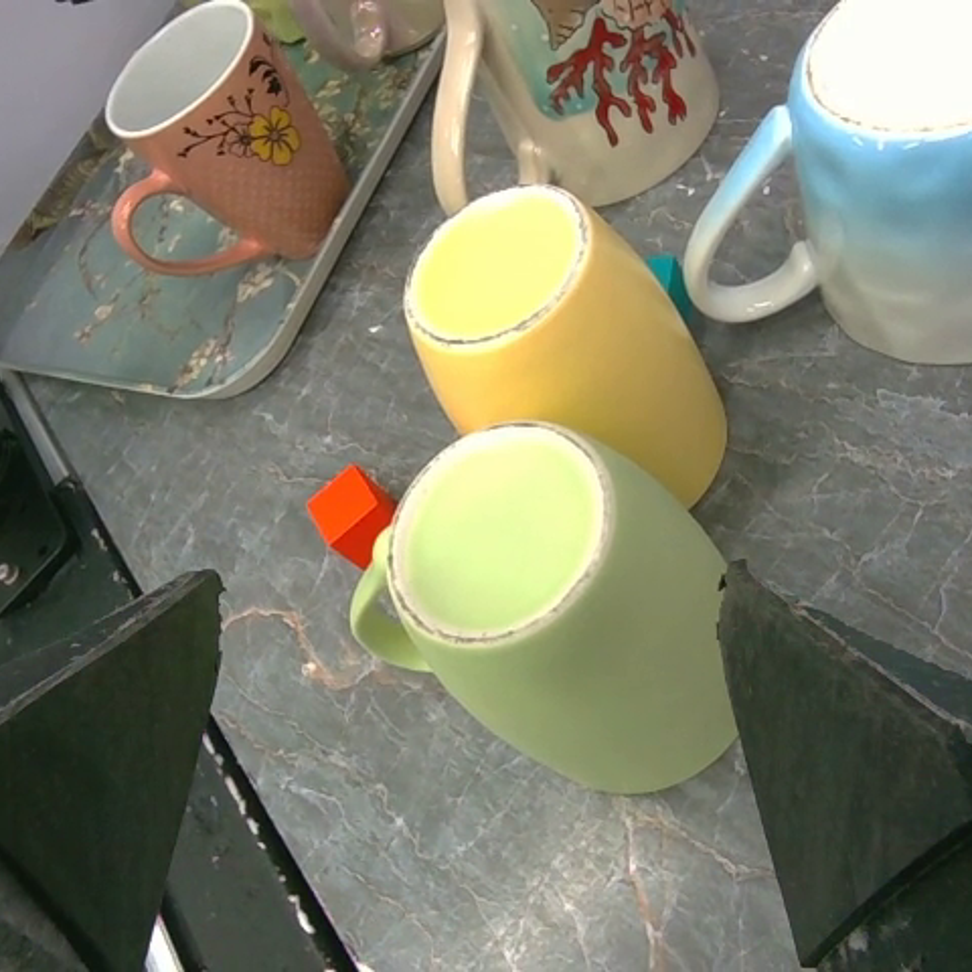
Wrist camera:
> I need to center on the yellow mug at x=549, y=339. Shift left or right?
right
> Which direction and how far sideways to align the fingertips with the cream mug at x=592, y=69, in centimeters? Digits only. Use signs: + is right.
+4
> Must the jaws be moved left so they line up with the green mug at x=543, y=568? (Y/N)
N
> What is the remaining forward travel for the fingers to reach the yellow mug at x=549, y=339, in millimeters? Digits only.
91
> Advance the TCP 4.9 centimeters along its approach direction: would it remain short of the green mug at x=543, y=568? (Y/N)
N
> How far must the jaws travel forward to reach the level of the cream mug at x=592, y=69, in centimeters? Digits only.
25
